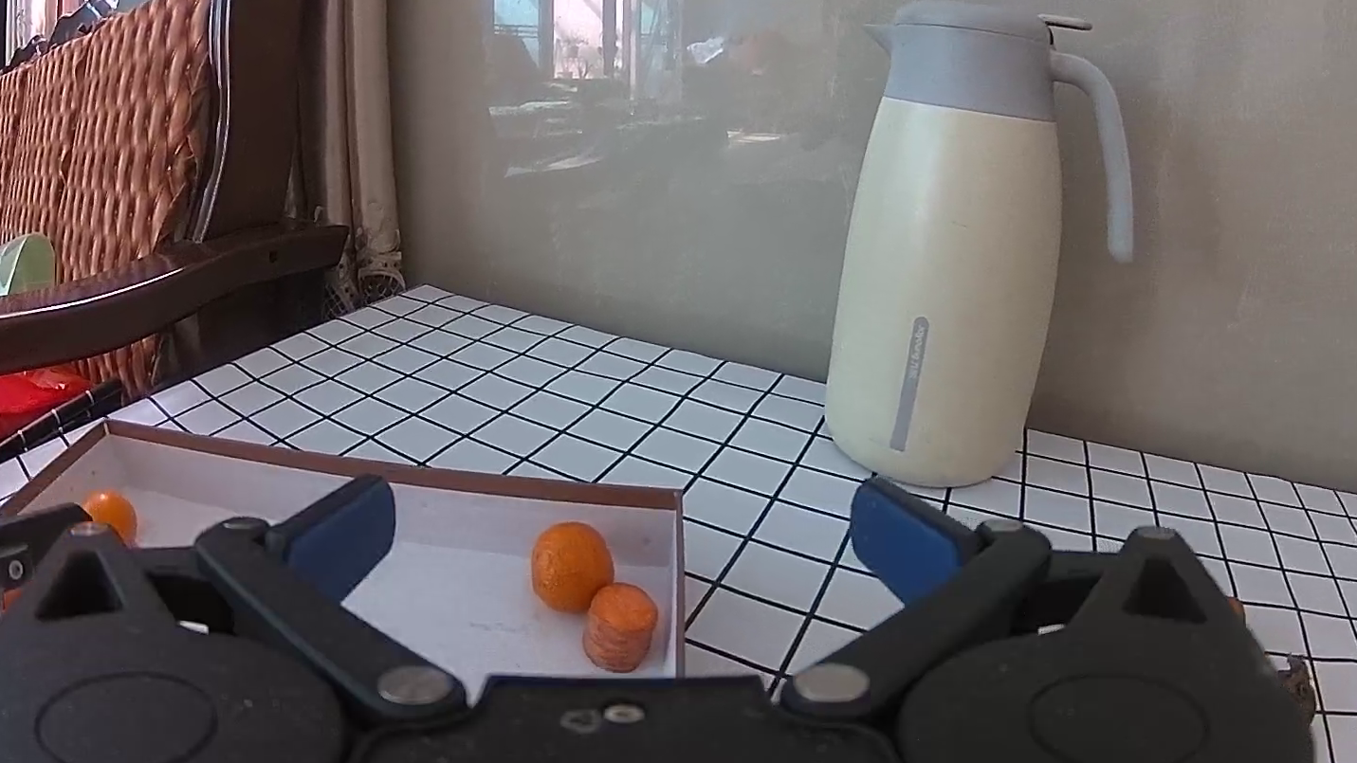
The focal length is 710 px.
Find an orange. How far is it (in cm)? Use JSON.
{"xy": [572, 559], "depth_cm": 28.1}
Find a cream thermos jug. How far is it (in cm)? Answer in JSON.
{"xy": [951, 260], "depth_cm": 34.2}
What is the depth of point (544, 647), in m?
0.271
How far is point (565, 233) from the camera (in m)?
0.640
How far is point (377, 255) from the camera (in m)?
0.725
